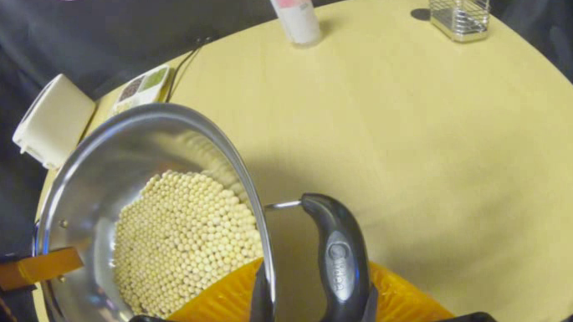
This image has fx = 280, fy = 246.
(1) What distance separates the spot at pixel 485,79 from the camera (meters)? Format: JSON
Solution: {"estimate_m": 0.239}
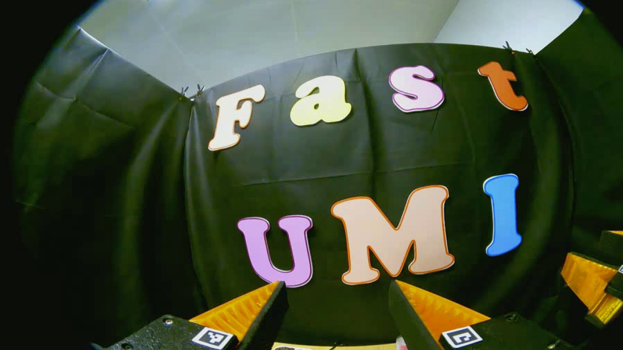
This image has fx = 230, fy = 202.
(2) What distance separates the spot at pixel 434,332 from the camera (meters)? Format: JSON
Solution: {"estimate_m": 0.062}
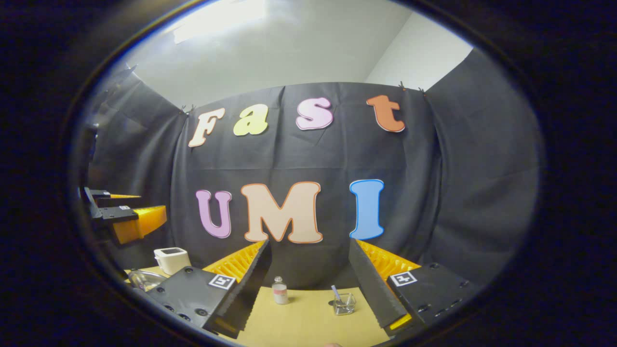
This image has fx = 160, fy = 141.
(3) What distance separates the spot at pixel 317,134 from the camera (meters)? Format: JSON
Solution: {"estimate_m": 0.696}
